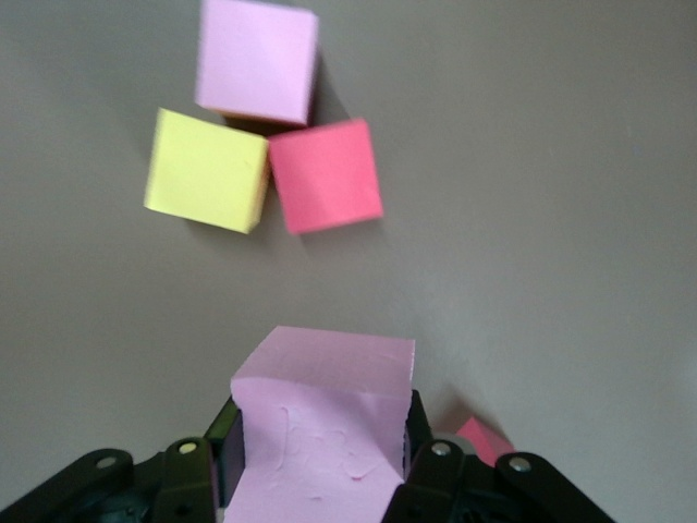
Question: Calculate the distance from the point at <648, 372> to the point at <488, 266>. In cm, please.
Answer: 19.5 cm.

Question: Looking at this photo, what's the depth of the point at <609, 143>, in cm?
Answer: 33.3 cm.

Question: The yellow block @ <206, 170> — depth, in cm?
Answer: 25.4 cm.

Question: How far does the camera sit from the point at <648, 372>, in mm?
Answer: 390 mm.

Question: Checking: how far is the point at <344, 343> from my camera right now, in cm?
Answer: 16.6 cm.

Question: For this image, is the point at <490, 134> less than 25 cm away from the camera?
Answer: Nope.

